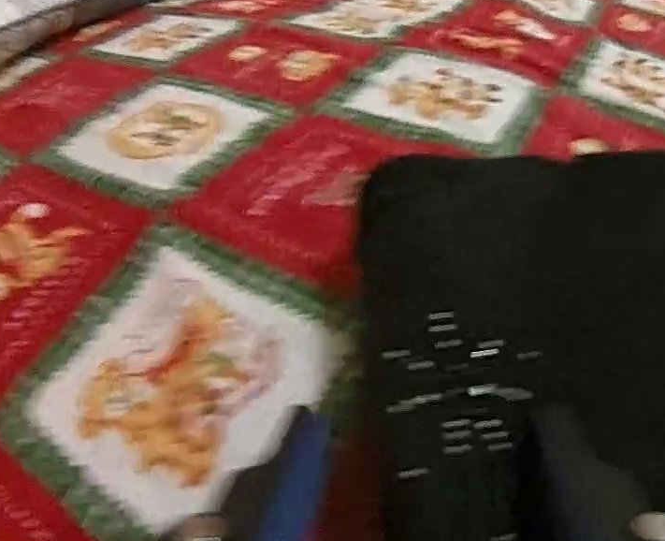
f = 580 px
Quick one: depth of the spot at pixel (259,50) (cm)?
32.0 cm
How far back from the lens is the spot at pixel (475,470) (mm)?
102 mm
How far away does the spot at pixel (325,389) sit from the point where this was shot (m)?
0.151 m
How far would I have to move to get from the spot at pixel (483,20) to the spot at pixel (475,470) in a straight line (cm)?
36.1 cm
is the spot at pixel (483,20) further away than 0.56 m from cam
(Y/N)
N
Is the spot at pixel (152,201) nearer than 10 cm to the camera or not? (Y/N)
N
